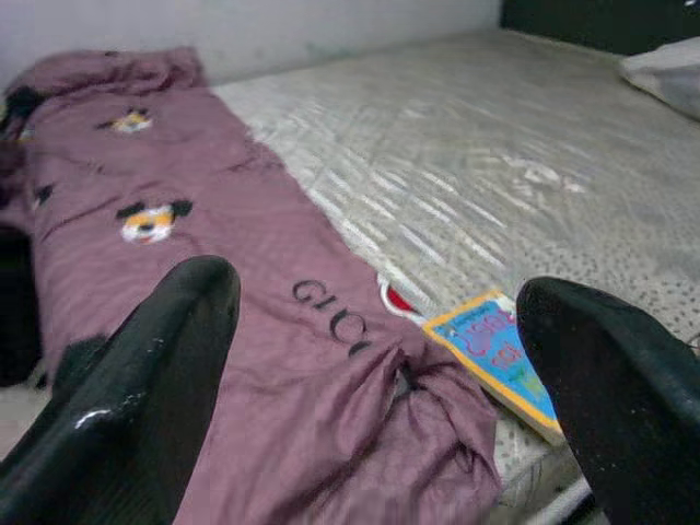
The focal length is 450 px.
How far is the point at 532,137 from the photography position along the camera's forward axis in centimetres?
100.8

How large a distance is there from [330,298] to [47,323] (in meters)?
0.398

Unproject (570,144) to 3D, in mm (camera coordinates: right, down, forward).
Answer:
(476, -256, 972)

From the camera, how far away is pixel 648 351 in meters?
0.066

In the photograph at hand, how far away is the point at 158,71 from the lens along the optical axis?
119.2cm

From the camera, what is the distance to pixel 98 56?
1155mm

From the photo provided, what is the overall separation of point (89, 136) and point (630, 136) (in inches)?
48.47

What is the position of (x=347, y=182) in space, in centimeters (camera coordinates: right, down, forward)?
(-1.3, -15.5, 87.0)

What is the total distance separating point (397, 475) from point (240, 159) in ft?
2.311

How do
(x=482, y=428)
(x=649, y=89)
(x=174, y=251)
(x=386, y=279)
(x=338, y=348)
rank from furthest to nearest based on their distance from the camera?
(x=649, y=89), (x=174, y=251), (x=386, y=279), (x=338, y=348), (x=482, y=428)

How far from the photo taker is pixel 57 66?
1.107 metres

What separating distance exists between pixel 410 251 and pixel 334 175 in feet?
0.917

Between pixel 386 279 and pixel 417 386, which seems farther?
pixel 386 279

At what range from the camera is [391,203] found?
0.805 meters

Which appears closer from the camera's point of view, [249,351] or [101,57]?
[249,351]

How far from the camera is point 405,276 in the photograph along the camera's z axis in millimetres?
654

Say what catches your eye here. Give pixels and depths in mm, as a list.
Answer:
- blanket (273,383): 484 mm

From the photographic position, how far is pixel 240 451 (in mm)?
402
